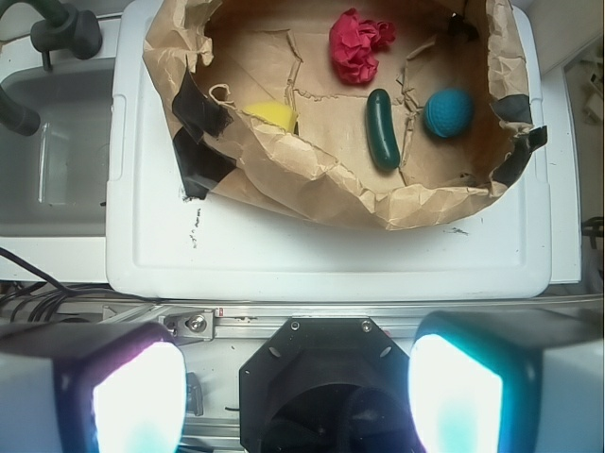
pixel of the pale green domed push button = pale green domed push button not found
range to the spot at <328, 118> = 28 centimeters
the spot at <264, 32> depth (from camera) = 28 centimeters
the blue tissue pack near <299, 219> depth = not in frame
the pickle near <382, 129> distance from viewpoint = 26 centimeters
